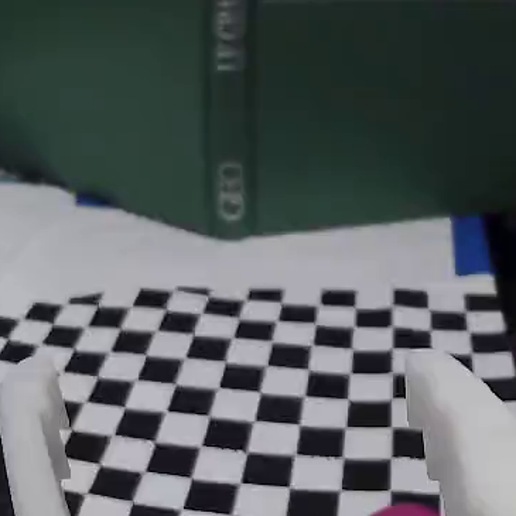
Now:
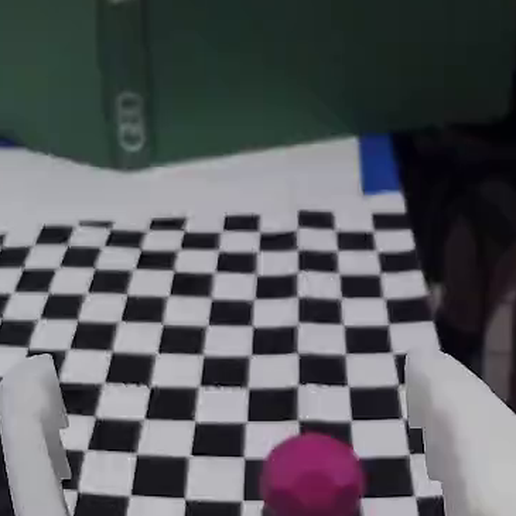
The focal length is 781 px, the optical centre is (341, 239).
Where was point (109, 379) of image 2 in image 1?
[206, 443]
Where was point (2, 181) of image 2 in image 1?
[96, 240]
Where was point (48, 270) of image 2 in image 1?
[146, 333]
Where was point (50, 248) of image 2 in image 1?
[147, 311]
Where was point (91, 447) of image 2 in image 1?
[186, 506]
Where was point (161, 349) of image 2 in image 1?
[259, 418]
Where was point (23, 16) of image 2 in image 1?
[124, 77]
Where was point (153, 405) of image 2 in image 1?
[249, 470]
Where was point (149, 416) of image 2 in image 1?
[245, 480]
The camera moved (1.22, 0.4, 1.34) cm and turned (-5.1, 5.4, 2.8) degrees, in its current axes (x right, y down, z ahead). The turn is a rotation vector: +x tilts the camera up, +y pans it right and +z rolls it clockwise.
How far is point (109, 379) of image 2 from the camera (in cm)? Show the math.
In image 1: (206, 443)
Lens distortion: too large to triangulate
Depth ~ 30.2 cm
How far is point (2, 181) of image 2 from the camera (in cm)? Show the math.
In image 1: (96, 240)
Lens distortion: too large to triangulate
Depth ~ 44.1 cm
